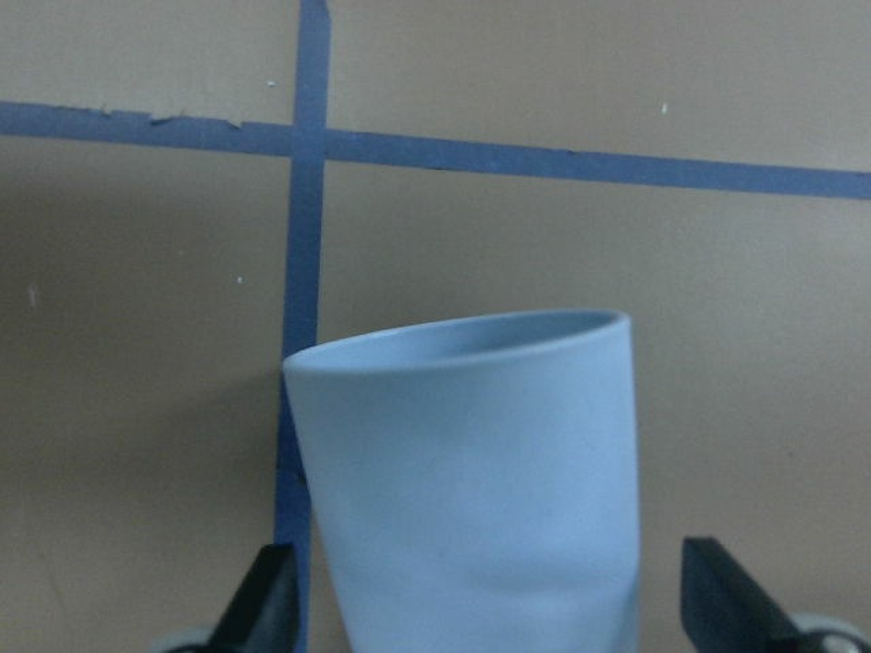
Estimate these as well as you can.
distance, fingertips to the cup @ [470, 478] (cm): 2.2
